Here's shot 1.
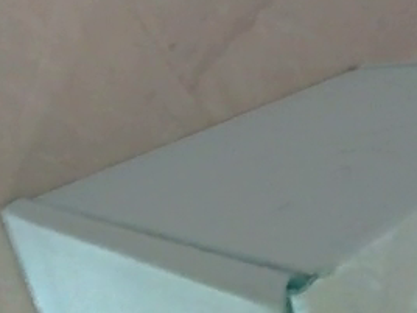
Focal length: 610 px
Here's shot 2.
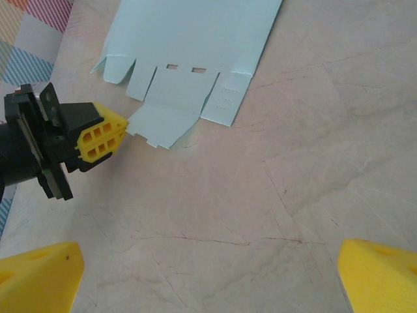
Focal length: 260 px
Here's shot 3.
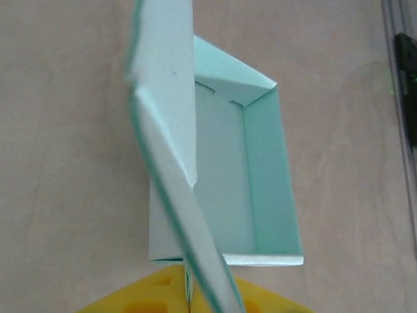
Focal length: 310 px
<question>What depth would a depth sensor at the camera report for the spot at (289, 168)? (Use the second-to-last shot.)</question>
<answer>16.9 cm</answer>
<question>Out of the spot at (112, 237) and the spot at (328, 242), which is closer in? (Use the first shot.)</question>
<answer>The spot at (328, 242)</answer>
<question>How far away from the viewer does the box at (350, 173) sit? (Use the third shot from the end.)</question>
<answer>12.5 cm</answer>
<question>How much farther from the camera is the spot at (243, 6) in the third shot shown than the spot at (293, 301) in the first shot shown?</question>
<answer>27.5 cm</answer>
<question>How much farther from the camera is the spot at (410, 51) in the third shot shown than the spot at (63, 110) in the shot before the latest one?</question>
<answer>24.6 cm</answer>
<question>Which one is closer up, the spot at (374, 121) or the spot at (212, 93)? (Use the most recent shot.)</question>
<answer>The spot at (212, 93)</answer>
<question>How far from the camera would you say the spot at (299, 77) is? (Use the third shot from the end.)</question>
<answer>23.0 cm</answer>
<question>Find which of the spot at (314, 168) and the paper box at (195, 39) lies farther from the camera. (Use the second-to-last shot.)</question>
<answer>The paper box at (195, 39)</answer>
